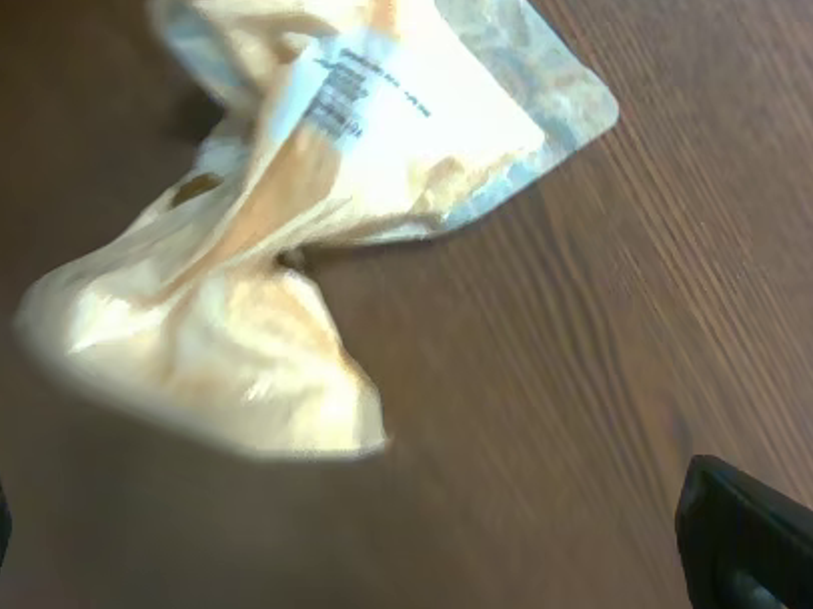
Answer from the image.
Q: Camera frame question: should the TCP go up or down to point at the tan plastic bag at pixel (x=407, y=95)? Reply in plain English.
A: Up.
Q: Moving forward 0.2 meters along where it's aimed, does the hand stay short of the tan plastic bag at pixel (x=407, y=95)? True or false?
A: false
Q: What direction, left or right, puts the gripper in line with the tan plastic bag at pixel (x=407, y=95)? Reply in plain English.
A: Right, no doubt.
